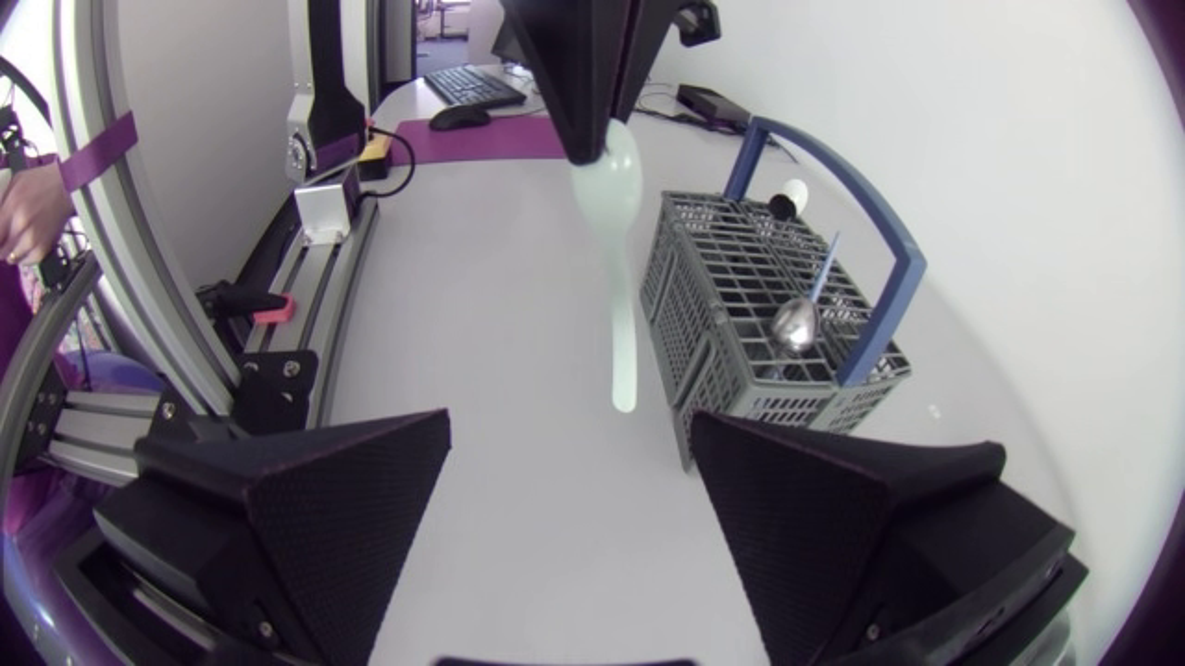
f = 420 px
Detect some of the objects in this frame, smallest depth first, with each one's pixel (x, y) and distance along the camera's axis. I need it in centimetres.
metal spoon: [795, 326]; 22.0 cm
gray cutlery basket: [719, 269]; 28.6 cm
black computer mouse: [454, 117]; 73.2 cm
purple desk mat: [510, 137]; 73.3 cm
black keyboard: [456, 86]; 96.4 cm

